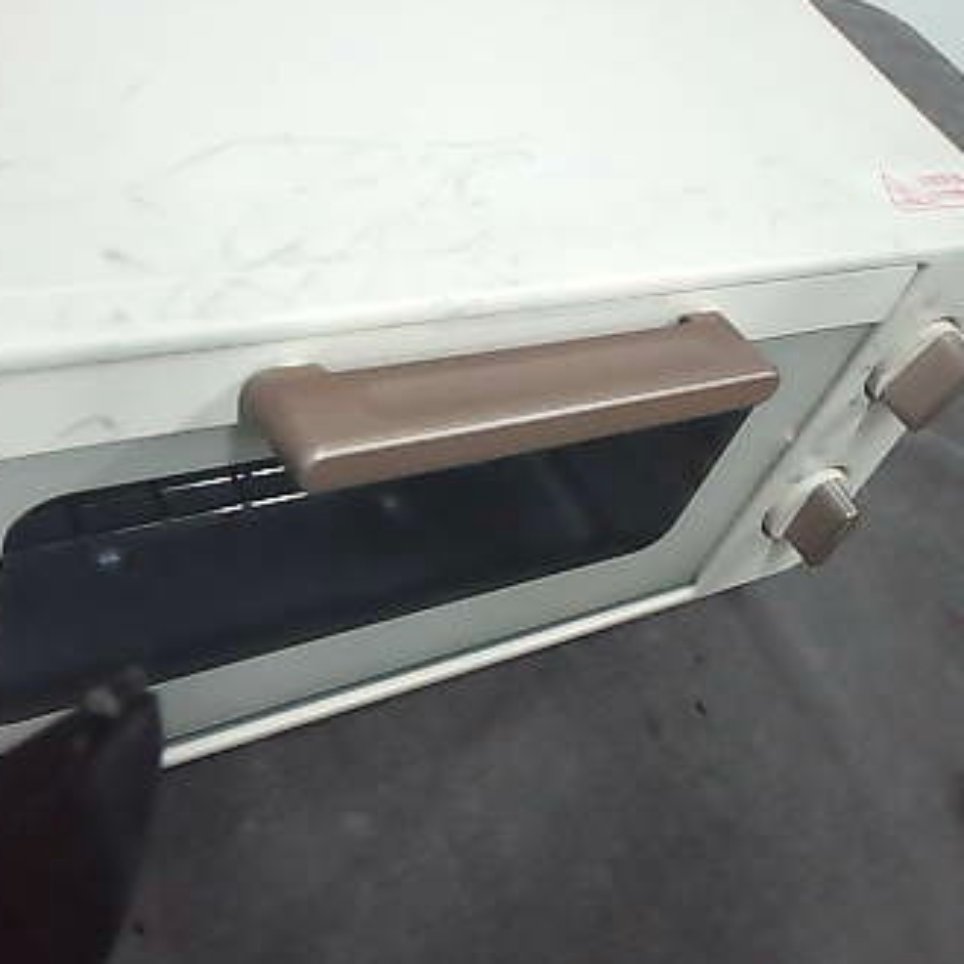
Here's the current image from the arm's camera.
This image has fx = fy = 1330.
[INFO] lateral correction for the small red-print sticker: Right.
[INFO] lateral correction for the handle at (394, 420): Left.
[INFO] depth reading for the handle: 0.27 metres.
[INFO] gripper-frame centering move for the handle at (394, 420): Left: 0.04 metres, down: 0.03 metres.
